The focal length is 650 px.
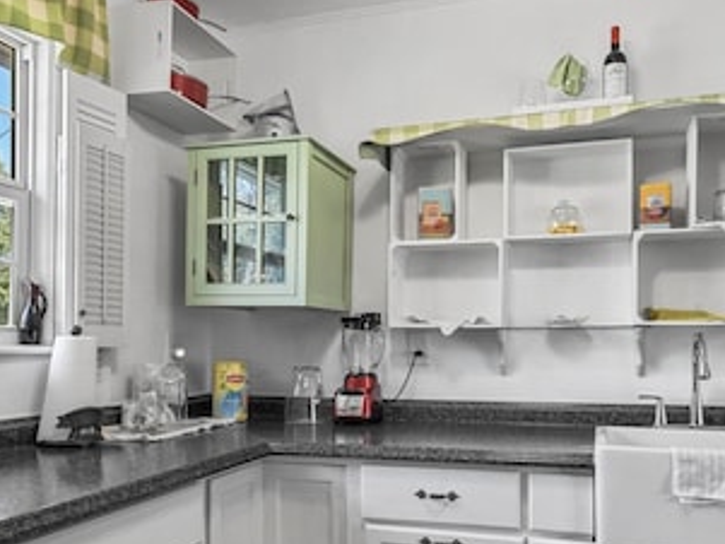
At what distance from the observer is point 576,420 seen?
7.03 feet

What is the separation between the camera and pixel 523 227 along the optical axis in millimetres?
2299

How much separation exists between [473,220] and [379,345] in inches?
23.0

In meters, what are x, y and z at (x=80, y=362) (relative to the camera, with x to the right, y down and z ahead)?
(-0.79, 0.27, 1.90)

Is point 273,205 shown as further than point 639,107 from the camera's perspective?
Yes

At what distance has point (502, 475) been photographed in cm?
163

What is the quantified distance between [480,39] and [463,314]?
1.02 meters

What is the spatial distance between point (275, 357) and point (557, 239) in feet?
3.93

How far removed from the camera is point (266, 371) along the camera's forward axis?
262 cm

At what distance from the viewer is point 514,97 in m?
2.44

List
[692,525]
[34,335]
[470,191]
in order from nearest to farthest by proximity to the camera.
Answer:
[692,525] → [34,335] → [470,191]

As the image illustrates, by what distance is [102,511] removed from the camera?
124 cm

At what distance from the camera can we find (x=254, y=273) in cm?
236

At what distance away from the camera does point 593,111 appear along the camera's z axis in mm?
2027

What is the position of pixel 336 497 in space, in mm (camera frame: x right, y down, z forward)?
(-70, 645, 1793)

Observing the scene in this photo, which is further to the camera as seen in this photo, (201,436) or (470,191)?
(470,191)

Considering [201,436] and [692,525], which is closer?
[692,525]

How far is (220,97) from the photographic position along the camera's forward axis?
2.83 meters

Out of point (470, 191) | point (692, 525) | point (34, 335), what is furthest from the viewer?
point (470, 191)

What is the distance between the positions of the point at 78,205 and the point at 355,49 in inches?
48.0

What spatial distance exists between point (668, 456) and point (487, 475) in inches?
18.1

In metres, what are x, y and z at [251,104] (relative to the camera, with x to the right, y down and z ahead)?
(-0.44, -0.67, 2.85)

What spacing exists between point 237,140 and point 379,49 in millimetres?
680
